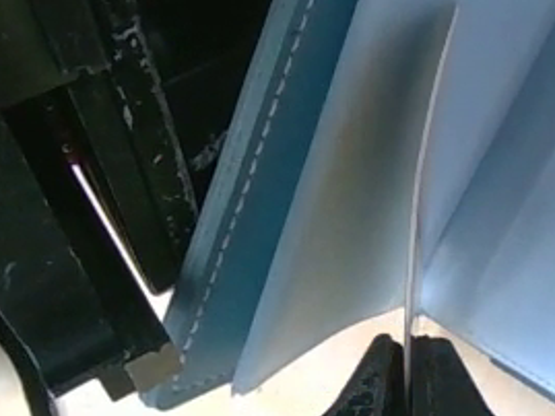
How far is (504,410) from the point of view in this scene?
0.195 metres

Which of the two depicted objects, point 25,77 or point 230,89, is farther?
point 230,89

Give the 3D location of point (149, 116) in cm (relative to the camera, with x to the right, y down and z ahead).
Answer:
(-1.4, -1.0, 10.4)

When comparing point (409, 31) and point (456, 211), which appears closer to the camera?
point (409, 31)

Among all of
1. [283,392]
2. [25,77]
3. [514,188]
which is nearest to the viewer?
[25,77]

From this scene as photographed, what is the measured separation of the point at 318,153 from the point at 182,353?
33 mm

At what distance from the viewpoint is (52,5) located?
0.289ft

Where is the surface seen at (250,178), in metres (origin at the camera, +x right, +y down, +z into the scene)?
(-0.003, -0.004, 0.115)

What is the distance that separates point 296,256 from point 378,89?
0.088 feet

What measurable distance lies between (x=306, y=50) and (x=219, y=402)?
0.142 meters

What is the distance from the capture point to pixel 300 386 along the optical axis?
0.221m

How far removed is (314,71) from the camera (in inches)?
4.51

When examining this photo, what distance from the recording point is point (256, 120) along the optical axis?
0.112 meters

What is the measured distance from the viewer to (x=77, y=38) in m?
0.092

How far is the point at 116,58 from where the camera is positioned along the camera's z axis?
0.096m

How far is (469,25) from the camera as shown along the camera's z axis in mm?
141

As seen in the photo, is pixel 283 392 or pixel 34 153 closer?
pixel 34 153

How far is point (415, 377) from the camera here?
0.119 metres

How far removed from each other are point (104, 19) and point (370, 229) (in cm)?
6.7

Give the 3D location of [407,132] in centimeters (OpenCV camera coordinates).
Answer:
(2.1, -1.2, 14.3)

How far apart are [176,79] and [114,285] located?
1.07 inches

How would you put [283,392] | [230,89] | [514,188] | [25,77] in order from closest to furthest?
[25,77] < [230,89] < [514,188] < [283,392]

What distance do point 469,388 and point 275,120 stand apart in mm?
43
